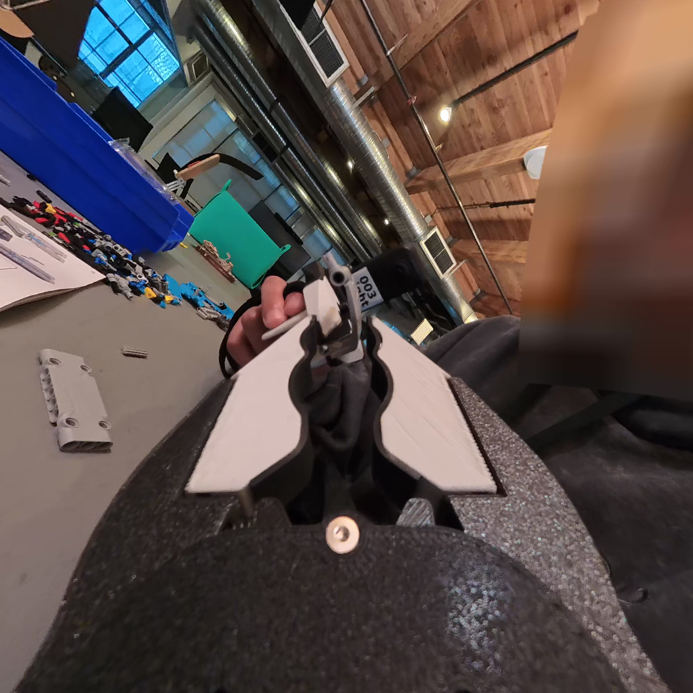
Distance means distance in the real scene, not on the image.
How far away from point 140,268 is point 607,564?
0.56 m

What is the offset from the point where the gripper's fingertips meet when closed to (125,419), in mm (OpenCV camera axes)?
(-146, 63, 40)

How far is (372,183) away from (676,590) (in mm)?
4303

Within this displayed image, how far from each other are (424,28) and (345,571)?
353.4cm

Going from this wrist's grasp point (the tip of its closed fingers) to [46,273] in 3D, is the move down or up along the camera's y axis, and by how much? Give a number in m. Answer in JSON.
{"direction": "up", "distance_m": 0.044}

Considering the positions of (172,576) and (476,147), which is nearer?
(172,576)

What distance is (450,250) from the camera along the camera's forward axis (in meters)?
4.63

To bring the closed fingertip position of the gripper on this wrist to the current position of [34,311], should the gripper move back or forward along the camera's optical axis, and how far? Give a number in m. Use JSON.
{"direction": "forward", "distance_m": 0.051}

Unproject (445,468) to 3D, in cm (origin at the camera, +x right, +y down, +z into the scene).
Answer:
(2.3, 2.8, 6.7)

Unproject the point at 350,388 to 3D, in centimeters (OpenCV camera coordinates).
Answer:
(0.5, 5.5, 38.0)

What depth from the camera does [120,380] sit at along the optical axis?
21.8 centimetres

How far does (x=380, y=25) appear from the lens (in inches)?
115.59

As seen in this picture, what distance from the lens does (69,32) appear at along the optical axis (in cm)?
35.9

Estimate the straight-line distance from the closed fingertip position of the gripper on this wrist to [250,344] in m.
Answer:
0.13

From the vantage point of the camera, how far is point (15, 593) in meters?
0.10

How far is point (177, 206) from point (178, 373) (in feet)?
1.57

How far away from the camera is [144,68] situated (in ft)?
15.76

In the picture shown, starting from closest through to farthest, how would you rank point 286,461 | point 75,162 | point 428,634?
point 428,634
point 286,461
point 75,162

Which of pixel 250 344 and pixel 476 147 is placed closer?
pixel 250 344

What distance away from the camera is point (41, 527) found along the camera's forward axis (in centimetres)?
11.6

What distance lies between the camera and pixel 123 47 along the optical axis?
463.9cm

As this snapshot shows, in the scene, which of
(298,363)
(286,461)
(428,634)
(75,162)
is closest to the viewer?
(428,634)

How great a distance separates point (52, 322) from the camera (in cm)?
20.9

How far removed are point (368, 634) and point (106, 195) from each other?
1.887 ft

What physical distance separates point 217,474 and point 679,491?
307 mm

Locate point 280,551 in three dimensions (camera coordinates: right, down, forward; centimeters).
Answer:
(-1.1, 3.5, 4.9)
